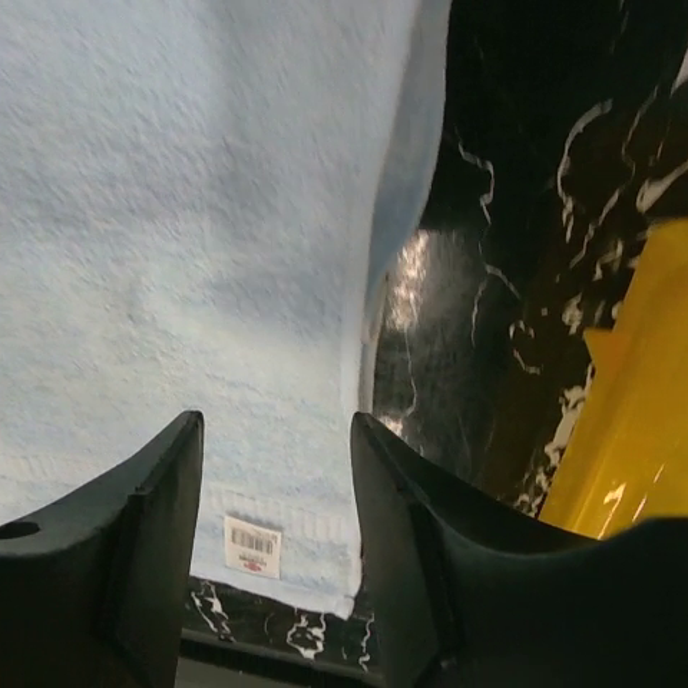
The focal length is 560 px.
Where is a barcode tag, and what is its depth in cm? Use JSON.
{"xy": [252, 545], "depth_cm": 30.2}
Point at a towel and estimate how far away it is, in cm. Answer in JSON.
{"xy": [102, 218], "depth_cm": 20.8}
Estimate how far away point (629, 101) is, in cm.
15.1
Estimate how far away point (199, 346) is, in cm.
23.2
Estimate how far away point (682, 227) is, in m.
0.163
